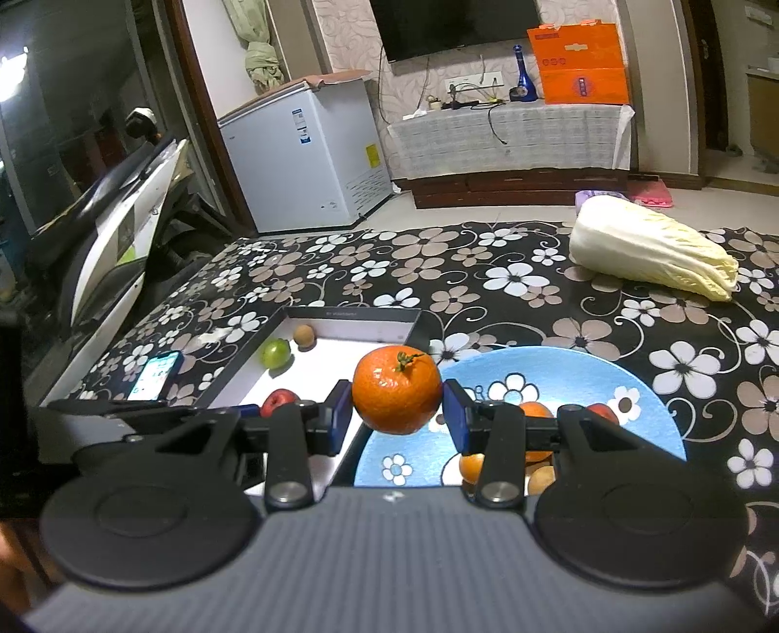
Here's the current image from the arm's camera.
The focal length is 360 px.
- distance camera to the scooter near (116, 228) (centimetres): 89
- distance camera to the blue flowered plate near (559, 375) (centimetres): 25
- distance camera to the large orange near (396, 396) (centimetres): 13
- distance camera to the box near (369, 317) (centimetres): 36
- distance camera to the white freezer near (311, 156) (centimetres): 182
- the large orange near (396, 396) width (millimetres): 34
